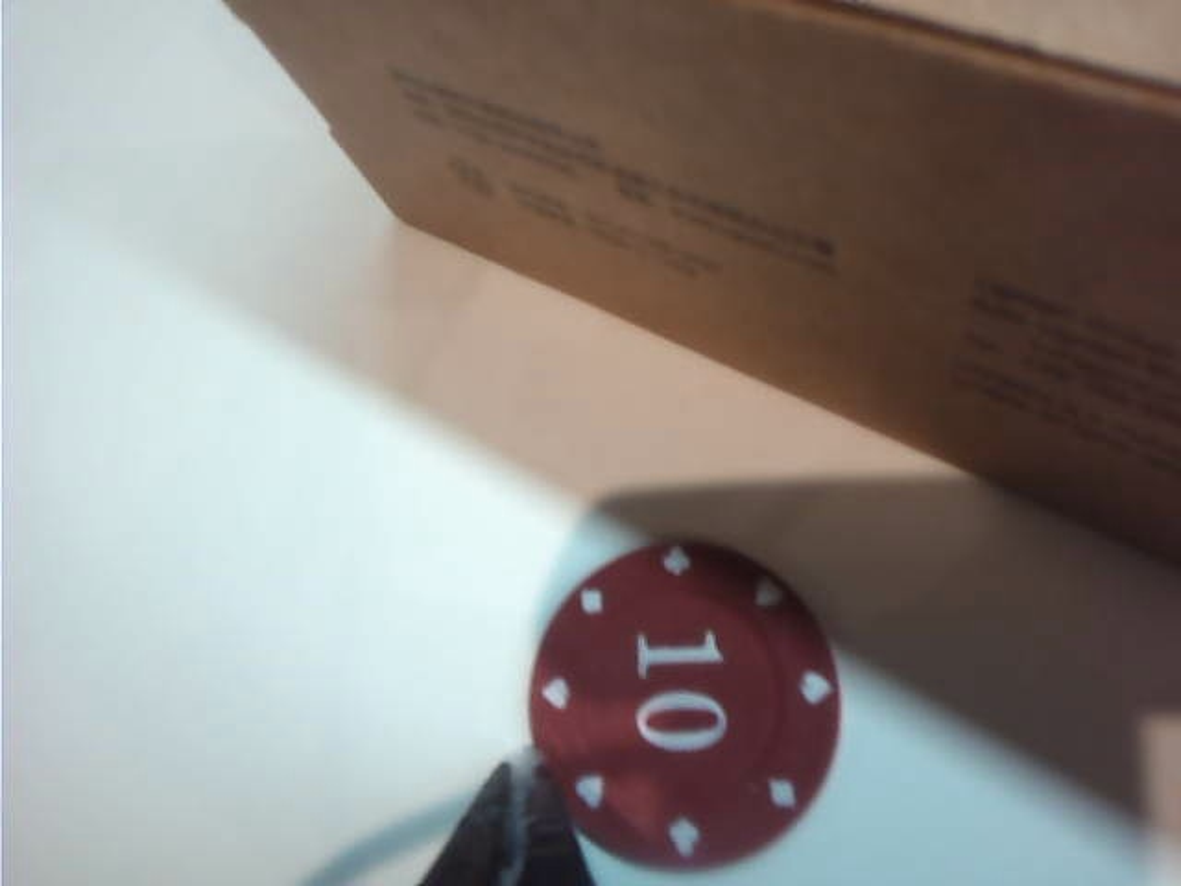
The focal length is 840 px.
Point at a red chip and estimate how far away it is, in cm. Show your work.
Position in the image: (687, 700)
Opposite edges: (613, 561), (759, 847)
Size in pixels = √((759 − 613)² + (847 − 561)²) = 321 px
True size ≈ 3.8 cm
Distance from the camera = focal length × true size / size in pixels = 840 × 3.8 / 321 = 9.9 cm
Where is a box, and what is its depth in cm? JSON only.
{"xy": [908, 216], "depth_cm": 6.5}
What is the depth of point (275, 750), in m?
0.118
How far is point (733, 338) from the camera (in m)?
0.108
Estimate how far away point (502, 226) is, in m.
0.117
